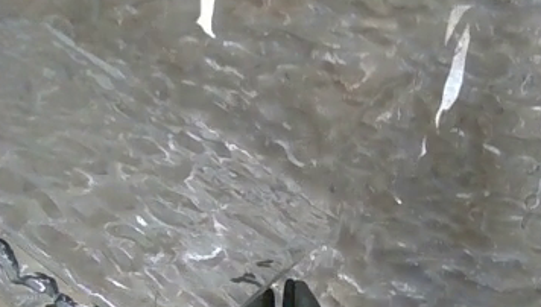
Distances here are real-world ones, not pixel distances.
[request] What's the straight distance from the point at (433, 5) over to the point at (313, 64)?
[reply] 0.032 m
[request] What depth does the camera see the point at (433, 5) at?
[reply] 0.153 m
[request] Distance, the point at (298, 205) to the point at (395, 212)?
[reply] 0.025 m
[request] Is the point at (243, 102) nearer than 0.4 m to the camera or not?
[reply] Yes
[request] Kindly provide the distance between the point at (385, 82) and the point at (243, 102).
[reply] 0.038 m
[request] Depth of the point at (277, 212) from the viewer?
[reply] 0.164 m
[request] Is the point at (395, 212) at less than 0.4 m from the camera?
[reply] Yes
